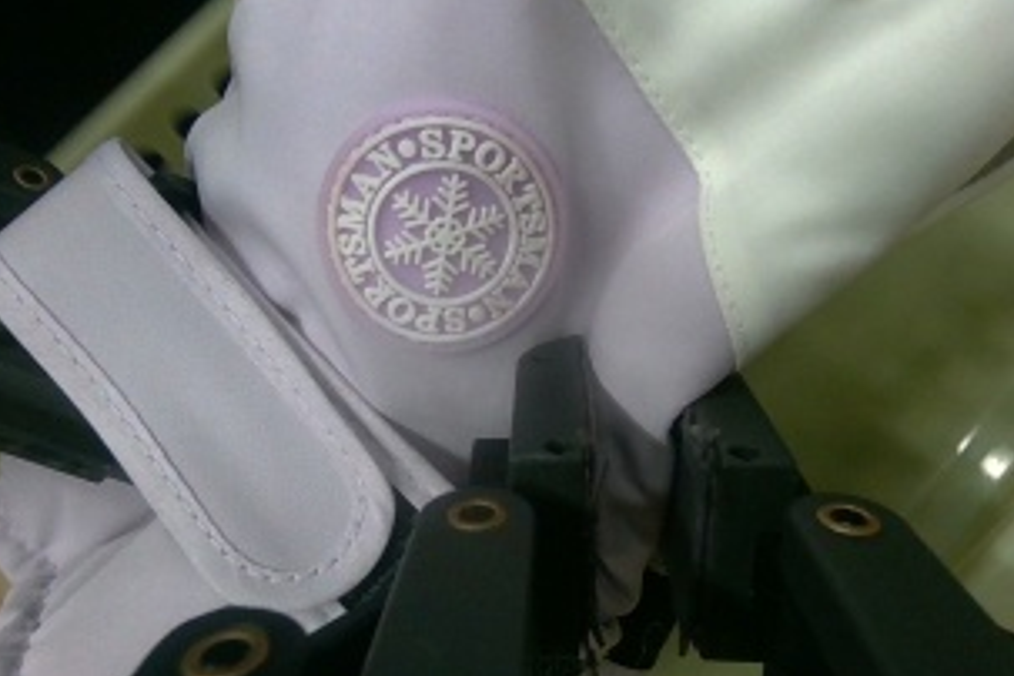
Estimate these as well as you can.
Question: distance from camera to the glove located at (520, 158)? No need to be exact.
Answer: 85 mm

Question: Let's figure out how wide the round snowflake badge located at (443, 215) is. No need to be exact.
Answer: 28 mm

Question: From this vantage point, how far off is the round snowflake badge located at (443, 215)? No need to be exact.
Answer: 87 mm

